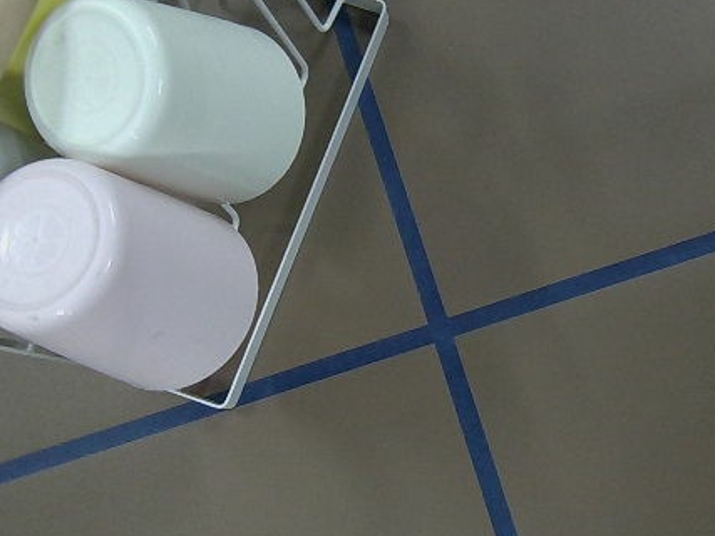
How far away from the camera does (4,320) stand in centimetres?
24.7

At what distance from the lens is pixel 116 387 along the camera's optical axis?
40.8 cm

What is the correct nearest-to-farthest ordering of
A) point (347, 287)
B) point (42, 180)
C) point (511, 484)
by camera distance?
point (42, 180) < point (511, 484) < point (347, 287)

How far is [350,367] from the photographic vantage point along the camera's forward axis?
0.390m

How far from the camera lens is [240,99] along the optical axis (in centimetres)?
29.0

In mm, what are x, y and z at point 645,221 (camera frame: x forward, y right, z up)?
(381, 144, 23)

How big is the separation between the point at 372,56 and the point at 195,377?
20.6 cm

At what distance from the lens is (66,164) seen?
0.840ft

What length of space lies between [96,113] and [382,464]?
0.688ft

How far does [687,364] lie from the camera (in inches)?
14.33

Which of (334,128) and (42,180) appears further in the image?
(334,128)

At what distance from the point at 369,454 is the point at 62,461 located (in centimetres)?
15.5

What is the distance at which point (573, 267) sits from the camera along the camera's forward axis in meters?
0.382

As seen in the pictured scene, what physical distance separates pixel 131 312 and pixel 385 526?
18.0cm

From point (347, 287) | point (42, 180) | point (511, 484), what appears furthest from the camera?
point (347, 287)

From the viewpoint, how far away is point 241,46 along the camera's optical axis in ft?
0.983

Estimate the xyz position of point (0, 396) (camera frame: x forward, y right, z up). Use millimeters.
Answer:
(417, -182, -66)

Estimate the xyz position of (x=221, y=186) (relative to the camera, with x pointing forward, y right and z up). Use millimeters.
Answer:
(309, -52, 31)

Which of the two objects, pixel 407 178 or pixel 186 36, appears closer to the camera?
pixel 186 36

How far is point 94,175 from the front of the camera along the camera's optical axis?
0.836 ft

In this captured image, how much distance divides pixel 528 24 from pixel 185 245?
237 mm
